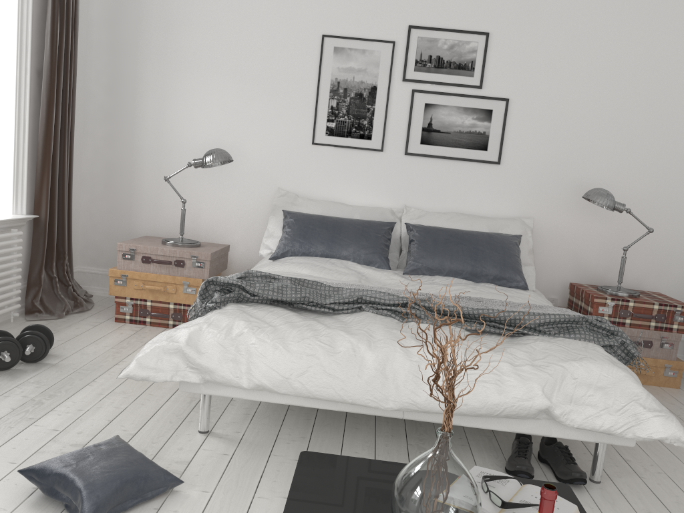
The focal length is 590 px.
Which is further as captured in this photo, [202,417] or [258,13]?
[258,13]

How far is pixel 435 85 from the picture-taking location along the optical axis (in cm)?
442

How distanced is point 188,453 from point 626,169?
12.2ft

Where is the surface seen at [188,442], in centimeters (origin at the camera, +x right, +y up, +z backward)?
(-64, -77, -246)

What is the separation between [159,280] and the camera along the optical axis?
401 cm

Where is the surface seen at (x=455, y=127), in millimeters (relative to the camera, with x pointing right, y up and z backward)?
(851, 966, -4451)

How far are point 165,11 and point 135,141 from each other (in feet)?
3.29

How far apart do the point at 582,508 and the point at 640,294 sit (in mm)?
2862

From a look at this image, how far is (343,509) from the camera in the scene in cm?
152

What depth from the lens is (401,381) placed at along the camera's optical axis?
2316 mm

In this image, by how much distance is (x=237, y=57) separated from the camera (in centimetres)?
449

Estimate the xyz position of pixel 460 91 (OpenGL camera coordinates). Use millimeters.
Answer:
(885, 1229, -4420)

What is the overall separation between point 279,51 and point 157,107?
1.04 meters

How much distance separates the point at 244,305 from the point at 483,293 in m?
1.44

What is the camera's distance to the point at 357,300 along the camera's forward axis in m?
2.82

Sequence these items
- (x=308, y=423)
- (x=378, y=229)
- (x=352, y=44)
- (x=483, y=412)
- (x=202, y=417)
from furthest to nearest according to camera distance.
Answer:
(x=352, y=44) → (x=378, y=229) → (x=308, y=423) → (x=202, y=417) → (x=483, y=412)

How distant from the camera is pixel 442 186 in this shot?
178 inches

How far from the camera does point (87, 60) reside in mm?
4556

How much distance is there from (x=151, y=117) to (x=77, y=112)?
21.5 inches

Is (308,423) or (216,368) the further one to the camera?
(308,423)

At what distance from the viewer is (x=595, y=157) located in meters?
4.42

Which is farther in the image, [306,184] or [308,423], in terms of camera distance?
[306,184]

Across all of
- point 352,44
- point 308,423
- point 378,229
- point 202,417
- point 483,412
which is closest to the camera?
point 483,412
